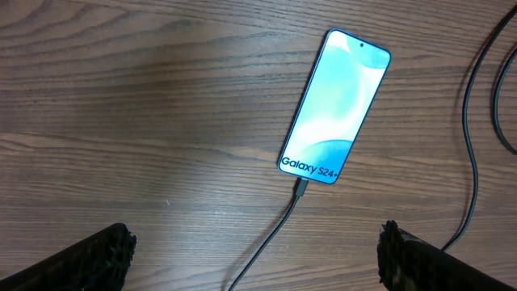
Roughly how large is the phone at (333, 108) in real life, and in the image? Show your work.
Real size: about 16.0 cm
Edge pixels: (306, 178), (361, 39)
Apparent size = sqrt((361 - 306)^2 + (178 - 39)^2) = 149 px
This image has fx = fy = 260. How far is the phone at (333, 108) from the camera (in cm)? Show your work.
Depth = focal length * real size / apparent size = 260 * 16.0 / 149 = 27.9 cm
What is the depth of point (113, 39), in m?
0.24
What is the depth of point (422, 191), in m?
0.35
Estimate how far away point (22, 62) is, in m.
0.24
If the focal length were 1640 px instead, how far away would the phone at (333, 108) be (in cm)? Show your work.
Depth = focal length * real size / apparent size = 1640 * 16.0 / 149 = 176.1 cm
